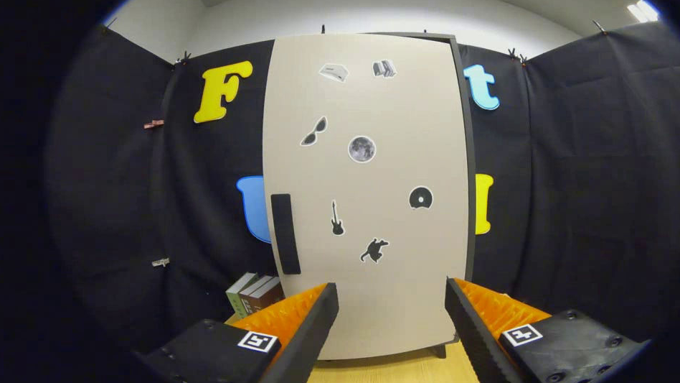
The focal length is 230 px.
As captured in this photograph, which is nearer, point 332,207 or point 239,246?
point 332,207

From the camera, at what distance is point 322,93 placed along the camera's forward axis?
347 mm

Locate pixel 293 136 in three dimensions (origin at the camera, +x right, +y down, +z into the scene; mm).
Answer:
(-74, -95, 349)

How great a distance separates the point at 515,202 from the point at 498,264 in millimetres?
372

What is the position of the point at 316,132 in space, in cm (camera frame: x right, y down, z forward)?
(-3.8, -10.2, 35.1)

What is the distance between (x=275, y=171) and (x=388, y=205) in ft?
0.61

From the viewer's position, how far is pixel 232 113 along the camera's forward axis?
0.92 metres

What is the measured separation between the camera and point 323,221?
1.174 feet

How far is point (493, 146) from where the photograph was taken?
2.826 ft

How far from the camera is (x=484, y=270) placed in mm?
934

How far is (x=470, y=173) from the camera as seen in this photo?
369 millimetres

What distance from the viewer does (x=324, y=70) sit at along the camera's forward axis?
0.34 m

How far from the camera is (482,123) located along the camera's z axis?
848 millimetres

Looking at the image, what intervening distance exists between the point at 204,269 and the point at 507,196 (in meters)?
1.54

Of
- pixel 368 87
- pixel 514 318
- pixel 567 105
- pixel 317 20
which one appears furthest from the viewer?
pixel 317 20

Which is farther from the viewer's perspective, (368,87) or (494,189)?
(494,189)

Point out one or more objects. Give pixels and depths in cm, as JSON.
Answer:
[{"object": "dark upright handle", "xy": [285, 233], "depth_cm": 34.8}, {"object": "cabinet", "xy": [364, 195], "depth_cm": 36.1}]

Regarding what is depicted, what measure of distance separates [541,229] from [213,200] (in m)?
1.58
